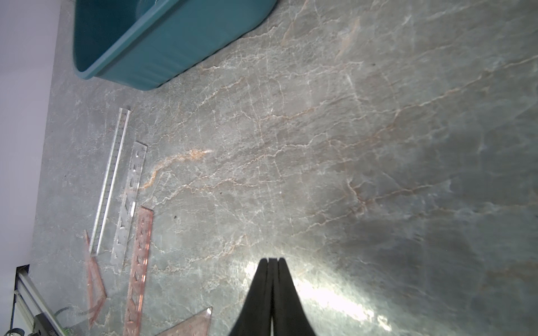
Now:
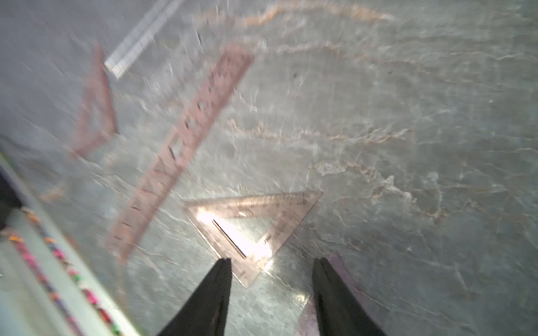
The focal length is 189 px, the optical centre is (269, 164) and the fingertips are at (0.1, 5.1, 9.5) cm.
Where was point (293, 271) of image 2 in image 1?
out of view
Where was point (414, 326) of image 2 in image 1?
out of view
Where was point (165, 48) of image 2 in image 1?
[114, 224]
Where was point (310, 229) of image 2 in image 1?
out of view
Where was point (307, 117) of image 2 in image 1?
[189, 247]
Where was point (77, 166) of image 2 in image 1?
[95, 330]
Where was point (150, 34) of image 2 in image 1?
[105, 217]
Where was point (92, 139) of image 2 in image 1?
[97, 306]
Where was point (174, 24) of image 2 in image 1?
[114, 205]
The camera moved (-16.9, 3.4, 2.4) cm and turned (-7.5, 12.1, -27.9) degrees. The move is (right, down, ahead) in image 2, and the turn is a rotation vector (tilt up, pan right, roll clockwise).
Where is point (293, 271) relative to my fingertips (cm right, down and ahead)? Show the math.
Match in image 1: out of view, so can't triangulate
Depth: about 13.6 cm
Right of the camera: about 1.8 cm
Down from the camera: about 7.2 cm
Offset = (right, down, depth) - fingertips = (1.8, 7.2, 13.6) - (0.1, 5.1, 9.5) = (1.7, 2.1, 4.1) cm
Between the fingers? no
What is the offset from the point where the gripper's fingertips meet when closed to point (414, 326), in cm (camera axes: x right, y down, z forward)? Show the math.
Match in image 1: out of view, so can't triangulate
Depth: about 11.5 cm
Right of the camera: about 8.8 cm
Down from the camera: about 9.2 cm
Offset = (right, down, depth) - fingertips = (8.8, 9.2, 11.5) - (0.1, 5.1, 9.5) = (8.7, 4.1, 2.0) cm
Between the fingers? no
